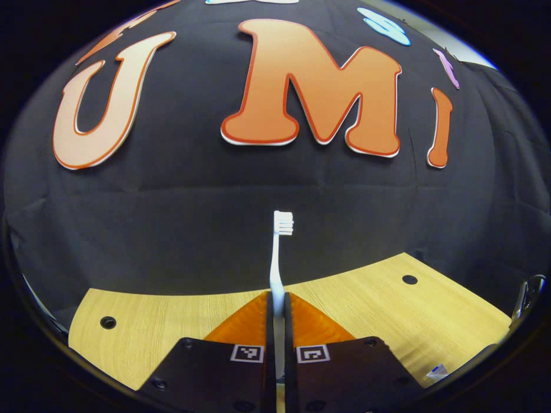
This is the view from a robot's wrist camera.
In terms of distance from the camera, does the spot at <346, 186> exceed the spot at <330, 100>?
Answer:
Yes
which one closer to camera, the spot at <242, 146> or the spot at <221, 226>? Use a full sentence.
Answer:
Of the spot at <242, 146> and the spot at <221, 226>, nearest the camera position is the spot at <242, 146>.
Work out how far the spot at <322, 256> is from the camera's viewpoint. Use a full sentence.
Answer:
The spot at <322, 256> lies at roughly 46.0 cm from the camera.
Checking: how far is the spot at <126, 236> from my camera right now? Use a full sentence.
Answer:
From where the picture was taken, the spot at <126, 236> is about 28.3 cm away.
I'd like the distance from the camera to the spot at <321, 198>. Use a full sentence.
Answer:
From where the picture was taken, the spot at <321, 198> is about 37.3 cm away.
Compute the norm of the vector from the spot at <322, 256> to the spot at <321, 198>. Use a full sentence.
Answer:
Taking depth into account, the spot at <322, 256> and the spot at <321, 198> are 18.9 cm apart.
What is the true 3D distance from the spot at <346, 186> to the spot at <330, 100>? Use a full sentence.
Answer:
The distance separating the spot at <346, 186> and the spot at <330, 100> is roughly 20.1 cm.
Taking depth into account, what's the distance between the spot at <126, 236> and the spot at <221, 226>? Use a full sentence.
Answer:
The spot at <126, 236> and the spot at <221, 226> sit about 20.3 cm from each other.
